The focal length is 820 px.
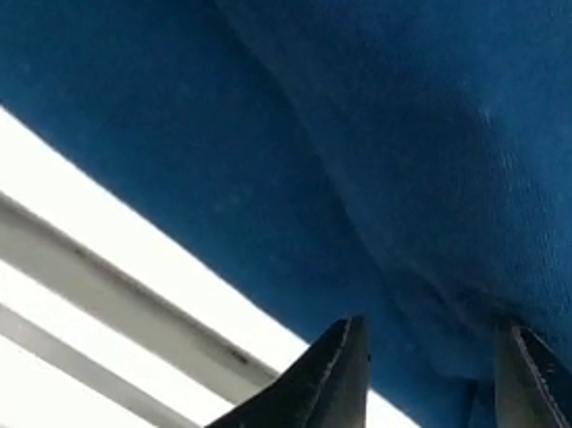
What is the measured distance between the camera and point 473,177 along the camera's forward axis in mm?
126

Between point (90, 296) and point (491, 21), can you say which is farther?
point (90, 296)

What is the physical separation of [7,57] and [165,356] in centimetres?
7.2

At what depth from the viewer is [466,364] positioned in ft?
0.50

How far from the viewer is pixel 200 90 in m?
0.14

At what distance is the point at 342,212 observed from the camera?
0.15 m

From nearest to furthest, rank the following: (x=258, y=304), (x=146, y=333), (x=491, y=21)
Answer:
(x=491, y=21) → (x=258, y=304) → (x=146, y=333)

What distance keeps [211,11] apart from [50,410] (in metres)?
0.10

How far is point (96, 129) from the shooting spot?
0.14 metres

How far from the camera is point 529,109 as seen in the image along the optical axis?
0.400 ft

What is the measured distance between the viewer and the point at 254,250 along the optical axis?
0.504 ft

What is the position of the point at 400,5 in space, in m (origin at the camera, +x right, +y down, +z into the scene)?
(0.017, -0.030, 0.119)

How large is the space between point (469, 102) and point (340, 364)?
0.04 meters

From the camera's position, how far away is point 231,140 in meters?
0.15

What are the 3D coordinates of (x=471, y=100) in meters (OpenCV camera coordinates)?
(0.028, -0.017, 0.122)

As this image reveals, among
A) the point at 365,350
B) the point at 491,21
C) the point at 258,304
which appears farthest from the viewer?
the point at 258,304

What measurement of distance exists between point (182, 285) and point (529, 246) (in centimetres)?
7.7

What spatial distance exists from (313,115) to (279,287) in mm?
36

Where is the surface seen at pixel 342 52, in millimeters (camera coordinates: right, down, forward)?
(9, -25, 126)

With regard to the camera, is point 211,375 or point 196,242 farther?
point 211,375

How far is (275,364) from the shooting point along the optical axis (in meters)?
0.18

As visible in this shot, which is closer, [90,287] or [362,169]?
[362,169]

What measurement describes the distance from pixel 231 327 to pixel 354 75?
2.80 inches
